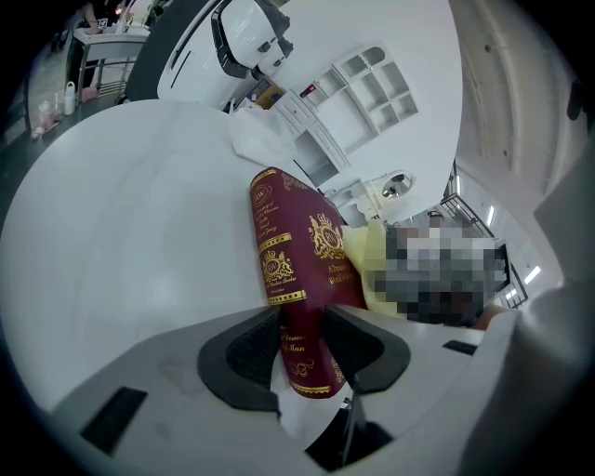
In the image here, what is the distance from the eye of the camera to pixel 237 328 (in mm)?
67

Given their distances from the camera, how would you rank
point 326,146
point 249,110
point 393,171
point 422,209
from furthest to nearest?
point 422,209
point 393,171
point 326,146
point 249,110

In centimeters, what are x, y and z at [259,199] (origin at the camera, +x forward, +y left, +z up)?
(14.1, 4.2, 4.0)

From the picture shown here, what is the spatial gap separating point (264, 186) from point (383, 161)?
2325 millimetres

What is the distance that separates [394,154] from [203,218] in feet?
7.991

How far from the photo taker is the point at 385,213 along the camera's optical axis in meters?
2.511

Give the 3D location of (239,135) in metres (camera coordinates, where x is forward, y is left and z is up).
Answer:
(0.159, 0.083, 0.141)

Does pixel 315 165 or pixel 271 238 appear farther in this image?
pixel 315 165

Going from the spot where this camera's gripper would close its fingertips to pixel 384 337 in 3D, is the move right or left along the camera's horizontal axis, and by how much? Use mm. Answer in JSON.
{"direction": "right", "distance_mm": 36}

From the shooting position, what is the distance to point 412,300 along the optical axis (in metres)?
0.130

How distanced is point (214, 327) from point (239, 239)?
0.083 metres

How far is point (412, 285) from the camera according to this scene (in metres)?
0.131

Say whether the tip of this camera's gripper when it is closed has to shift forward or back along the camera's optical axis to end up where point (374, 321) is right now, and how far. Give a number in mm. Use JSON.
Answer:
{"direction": "back", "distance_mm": 35}

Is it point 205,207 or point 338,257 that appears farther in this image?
point 338,257

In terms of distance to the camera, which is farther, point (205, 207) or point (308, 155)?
point (308, 155)

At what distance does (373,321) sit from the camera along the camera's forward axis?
0.075 metres

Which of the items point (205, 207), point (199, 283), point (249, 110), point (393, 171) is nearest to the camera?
point (199, 283)

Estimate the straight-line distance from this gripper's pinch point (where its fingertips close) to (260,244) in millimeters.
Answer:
68

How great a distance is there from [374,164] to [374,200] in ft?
1.803

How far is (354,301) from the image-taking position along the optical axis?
0.513 ft

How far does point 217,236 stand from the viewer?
11.3cm

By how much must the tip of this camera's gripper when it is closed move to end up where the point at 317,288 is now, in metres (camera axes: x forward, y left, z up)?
(0.005, -0.007, 0.010)

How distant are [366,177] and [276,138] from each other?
2245 mm

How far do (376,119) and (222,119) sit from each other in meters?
2.084

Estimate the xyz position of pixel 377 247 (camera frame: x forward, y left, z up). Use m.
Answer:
(0.164, -0.098, -0.013)

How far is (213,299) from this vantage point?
9.1cm

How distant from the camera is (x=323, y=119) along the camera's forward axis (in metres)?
1.458
